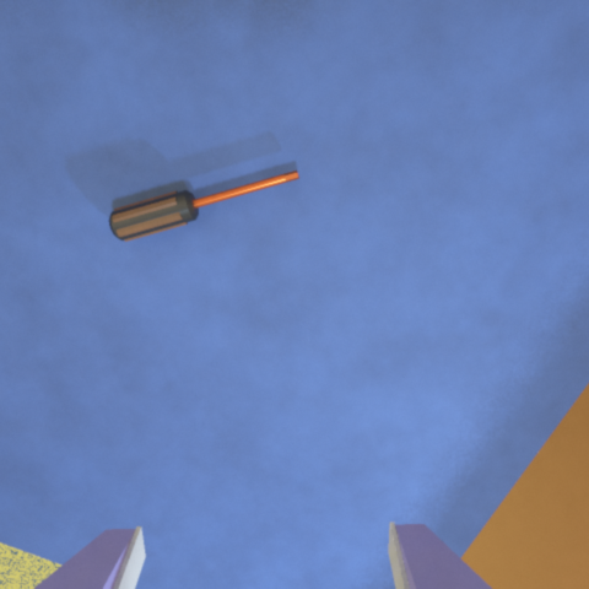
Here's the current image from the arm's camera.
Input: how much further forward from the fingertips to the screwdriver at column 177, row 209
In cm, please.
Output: Something like 30.2cm.
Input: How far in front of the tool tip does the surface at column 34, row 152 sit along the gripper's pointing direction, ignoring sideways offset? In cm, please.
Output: Approximately 32.8cm.
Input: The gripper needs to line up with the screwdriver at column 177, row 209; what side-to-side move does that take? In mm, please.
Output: 80mm left or so.
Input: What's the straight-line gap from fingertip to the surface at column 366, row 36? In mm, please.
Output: 357mm in a straight line.
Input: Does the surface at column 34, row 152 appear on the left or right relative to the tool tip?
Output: From what I can see, left.
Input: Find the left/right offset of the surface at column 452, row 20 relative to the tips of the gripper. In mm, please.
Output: Just about 115mm right.
